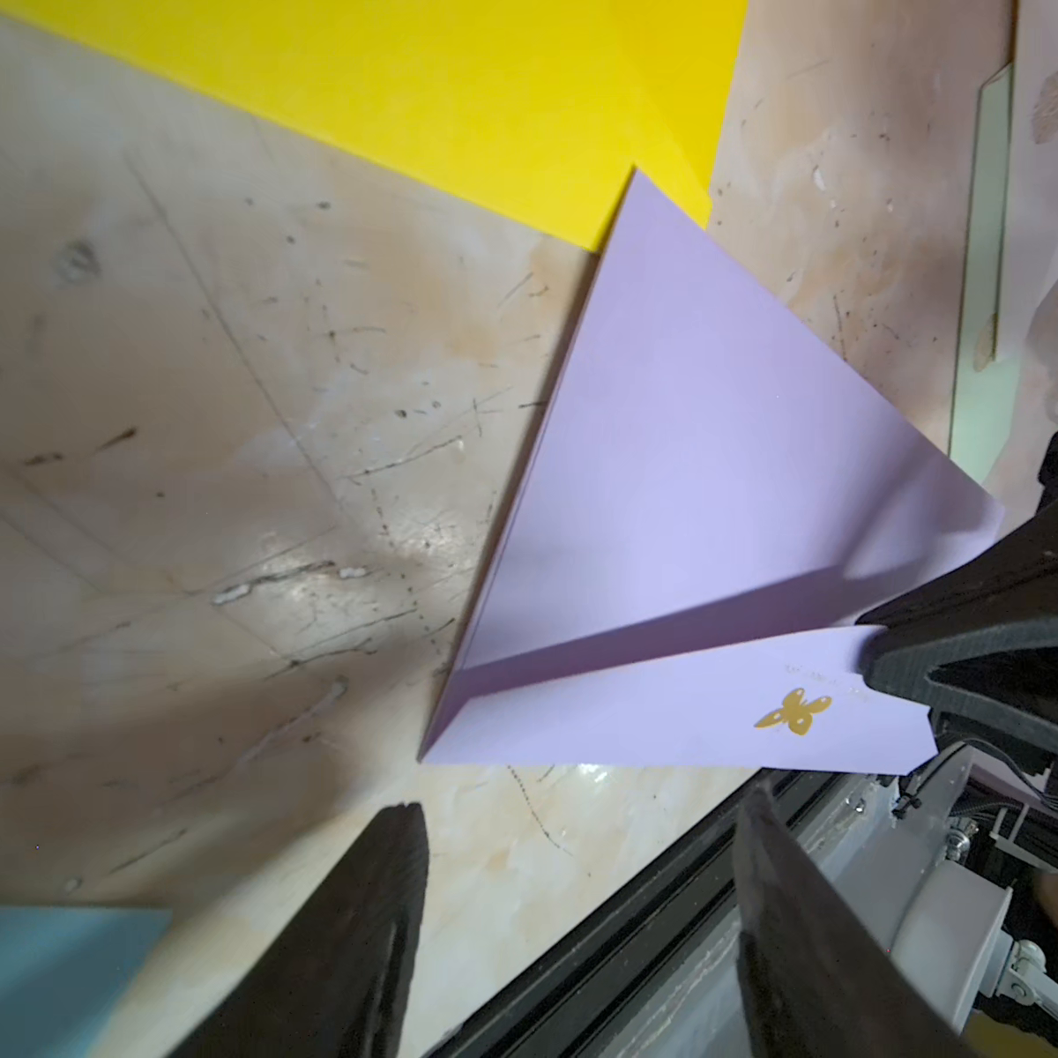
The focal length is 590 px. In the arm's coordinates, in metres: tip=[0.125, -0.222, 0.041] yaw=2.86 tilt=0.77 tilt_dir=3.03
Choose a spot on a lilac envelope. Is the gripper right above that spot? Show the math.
Lilac envelope: at (733, 501)
Going straight down, the gripper lands at: (457, 739)
Offset right in the image: about 0.087 m
Offset up in the image: about 0.026 m
Image right, in the arm's axes = (cos(yaw), sin(yaw)) = (cos(2.86), sin(2.86)) = (-0.961, 0.278)
Image up, in the arm's axes = (-sin(yaw), cos(yaw)) = (-0.278, -0.961)
Move = offset right * image right + offset up * image up = 0.087 * (-0.961, 0.278) + 0.026 * (-0.278, -0.961) = (-0.091, -0.001) m
Goal = tip + move = (0.125, -0.222) + (-0.091, -0.001) = (0.034, -0.223) m
Distance to move = sqrt((-0.091)^2 + (-0.001)^2) = 0.091 m
Lined up (within 0.02 m)? 0.091 >= 0.02, so no
